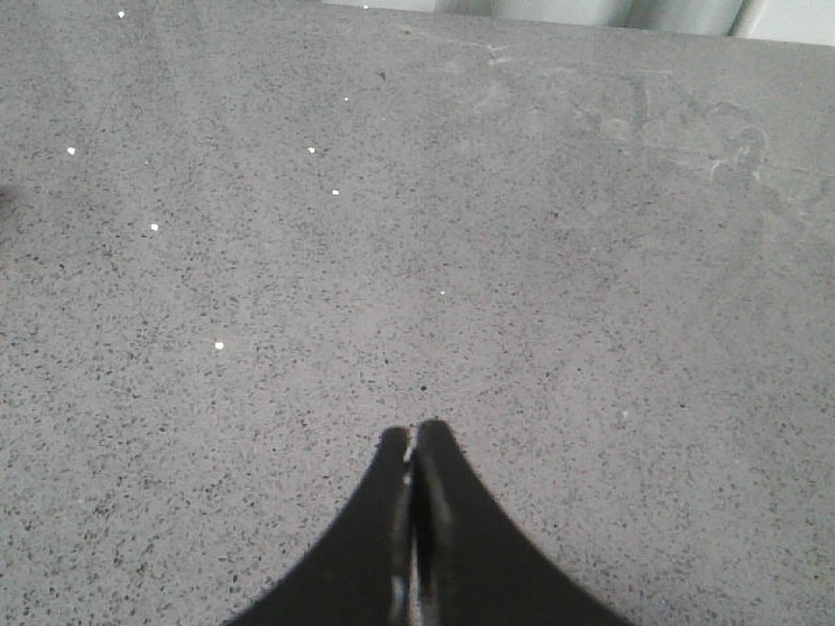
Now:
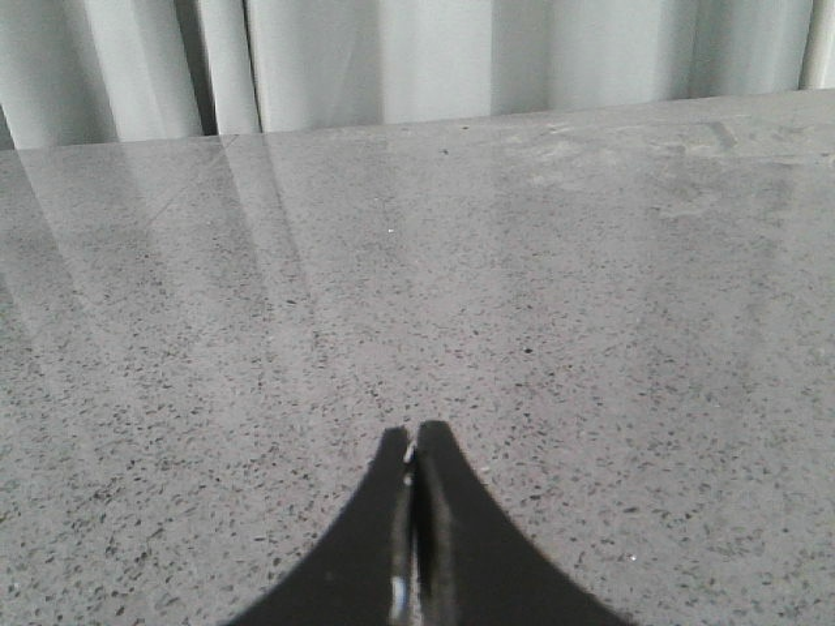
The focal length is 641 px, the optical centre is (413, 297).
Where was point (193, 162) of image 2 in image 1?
[118, 40]
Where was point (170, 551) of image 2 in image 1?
[160, 564]
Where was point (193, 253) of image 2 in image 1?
[137, 211]
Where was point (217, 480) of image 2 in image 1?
[187, 502]
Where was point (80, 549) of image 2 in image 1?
[95, 559]
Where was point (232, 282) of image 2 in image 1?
[179, 263]
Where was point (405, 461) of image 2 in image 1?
on the gripper
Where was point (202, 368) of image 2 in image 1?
[163, 377]
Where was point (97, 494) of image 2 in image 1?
[97, 509]
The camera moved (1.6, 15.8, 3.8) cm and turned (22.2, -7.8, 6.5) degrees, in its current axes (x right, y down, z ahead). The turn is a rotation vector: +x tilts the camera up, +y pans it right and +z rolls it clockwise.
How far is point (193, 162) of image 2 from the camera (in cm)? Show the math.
Same point in image 1: (118, 40)
Lens distortion: small
Without the rotation = (118, 40) rotated by (-22.2, 7.8, -6.5) degrees = (223, 332)
Parallax in y = 332 − 162 = 170 px
Pixels from centre = 332 − 297 = 35 px
Depth = (focal length × move down − pixels from centre × move ahead) / parallax = (641 × 15.8 − 35 × 3.8) / 170 = (10127.8 − 133) / 170 = 9994.8 / 170 = 58.8 cm
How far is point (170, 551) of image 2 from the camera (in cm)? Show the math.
Same point in image 1: (160, 564)
Lens distortion: small
Without the rotation = (160, 564) rotated by (-22.2, 7.8, -6.5) degrees = (253, 941)
Parallax in y = 941 − 551 = 390 px
Pixels from centre = 941 − 297 = 644 px
Depth = (focal length × move down − pixels from centre × move ahead) / parallax = (641 × 15.8 − 644 × 3.8) / 390 = (10127.8 − 2447.2) / 390 = 7680.6 / 390 = 19.7 cm
